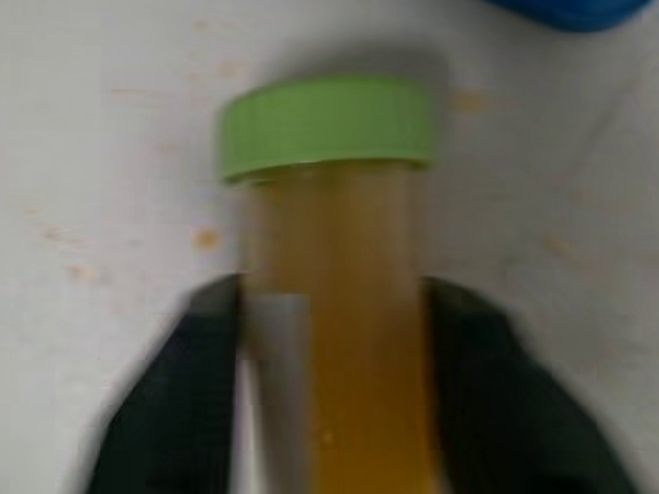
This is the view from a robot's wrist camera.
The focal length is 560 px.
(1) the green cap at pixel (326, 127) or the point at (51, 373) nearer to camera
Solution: The green cap at pixel (326, 127) is closer to the camera.
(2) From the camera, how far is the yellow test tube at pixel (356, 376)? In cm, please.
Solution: About 8.2 cm from the camera.
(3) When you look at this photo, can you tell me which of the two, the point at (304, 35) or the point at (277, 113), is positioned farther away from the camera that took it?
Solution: The point at (304, 35) is further.
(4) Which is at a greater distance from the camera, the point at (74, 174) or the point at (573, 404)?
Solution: The point at (74, 174) is more distant.
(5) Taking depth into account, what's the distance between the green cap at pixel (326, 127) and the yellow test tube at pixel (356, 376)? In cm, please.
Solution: 3.7 cm
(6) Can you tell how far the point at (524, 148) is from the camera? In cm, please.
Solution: I'd say 11.6 cm.
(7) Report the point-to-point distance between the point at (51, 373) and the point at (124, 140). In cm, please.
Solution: Roughly 5.6 cm.
